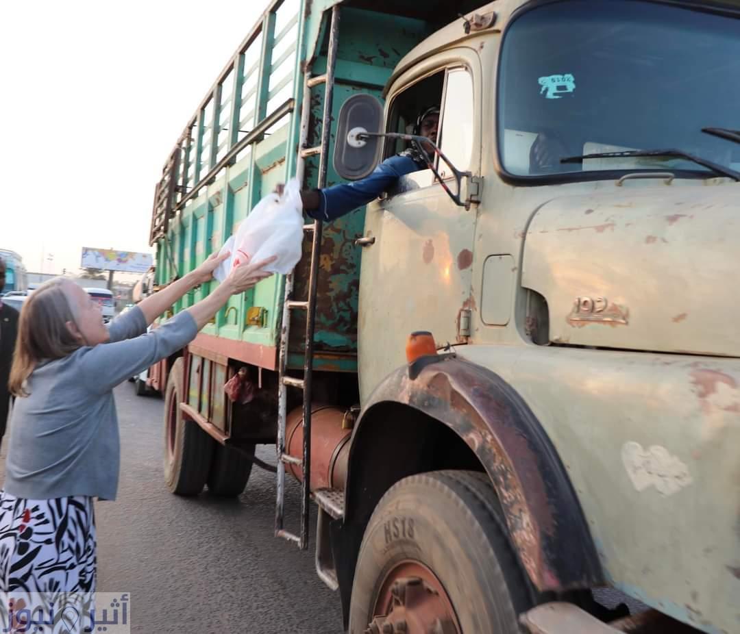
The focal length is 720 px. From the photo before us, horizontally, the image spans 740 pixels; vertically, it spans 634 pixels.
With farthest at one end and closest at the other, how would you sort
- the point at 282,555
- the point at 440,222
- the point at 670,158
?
the point at 282,555 > the point at 440,222 > the point at 670,158

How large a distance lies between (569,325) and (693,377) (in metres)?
0.53

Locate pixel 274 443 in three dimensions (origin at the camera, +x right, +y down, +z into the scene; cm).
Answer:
(-63, 84, 477)

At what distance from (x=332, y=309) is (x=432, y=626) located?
1.92m

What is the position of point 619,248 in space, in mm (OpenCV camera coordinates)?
(643, -177, 1860)

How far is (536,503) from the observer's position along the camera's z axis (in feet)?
5.41

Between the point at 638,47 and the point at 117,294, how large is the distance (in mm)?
57429

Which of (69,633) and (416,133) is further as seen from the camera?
(416,133)

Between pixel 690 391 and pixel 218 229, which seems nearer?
pixel 690 391

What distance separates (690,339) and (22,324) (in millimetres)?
2010

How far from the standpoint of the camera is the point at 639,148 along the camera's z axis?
90.0 inches

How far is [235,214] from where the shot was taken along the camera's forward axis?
197 inches

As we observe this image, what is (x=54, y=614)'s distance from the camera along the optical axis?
232 centimetres

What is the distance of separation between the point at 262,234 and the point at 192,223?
398cm

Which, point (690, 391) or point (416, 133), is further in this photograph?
point (416, 133)

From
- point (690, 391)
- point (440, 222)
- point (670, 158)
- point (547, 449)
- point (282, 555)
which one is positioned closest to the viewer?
point (690, 391)

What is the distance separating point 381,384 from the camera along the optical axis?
7.91ft

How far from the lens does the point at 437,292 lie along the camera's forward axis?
8.74 ft

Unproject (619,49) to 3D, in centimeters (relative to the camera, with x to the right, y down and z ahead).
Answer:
(82, -88, 238)

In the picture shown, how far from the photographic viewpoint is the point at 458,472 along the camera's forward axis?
6.86 feet

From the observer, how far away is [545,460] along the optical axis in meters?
1.71

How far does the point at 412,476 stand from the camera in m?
2.20

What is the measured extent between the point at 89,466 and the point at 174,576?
2.24 m
